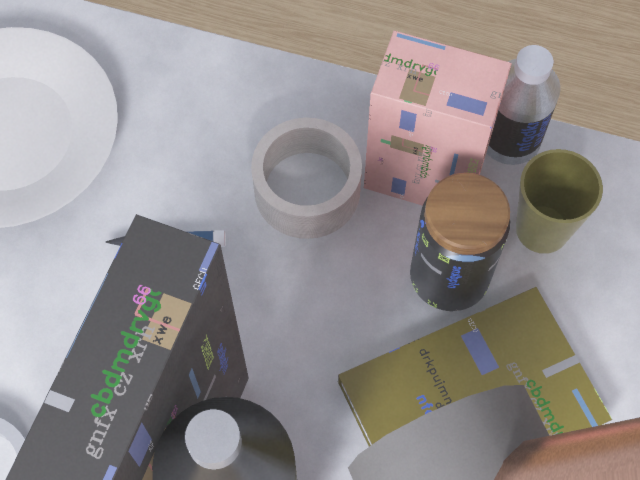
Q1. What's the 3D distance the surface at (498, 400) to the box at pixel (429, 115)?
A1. ~0.363 m

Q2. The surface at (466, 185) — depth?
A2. ~0.874 m

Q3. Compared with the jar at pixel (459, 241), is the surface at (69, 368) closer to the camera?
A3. yes

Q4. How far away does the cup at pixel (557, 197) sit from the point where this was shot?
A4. ~0.998 m

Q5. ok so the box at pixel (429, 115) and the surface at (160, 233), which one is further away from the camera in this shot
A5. the box at pixel (429, 115)

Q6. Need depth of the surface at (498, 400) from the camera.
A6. ~0.557 m

